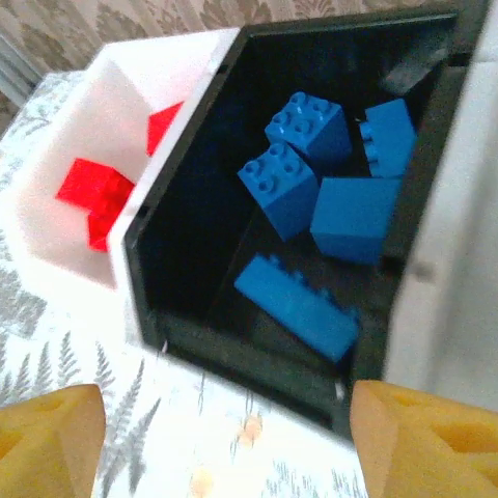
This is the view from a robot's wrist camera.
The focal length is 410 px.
Which way across the photo must the red lego near (161, 119) be dragged so that it reaches the blue lego near (306, 310)? Answer right or left.
Answer:
right
Tell me whether the black bin near (200, 227) is left or right of the blue lego near (306, 310) in the image.
Answer:
left
Does moving the blue lego near (306, 310) to where the red lego near (161, 119) is mean moving it farther from the camera or closer to the camera?
Answer:
farther
Which direction in the image, down or up, should the black bin near (200, 227) be moved toward the blue lego near (306, 310)?
Answer:
down
In the image, is the red lego near (161, 119) up or down from the blue lego near (306, 310)?
Answer:
up
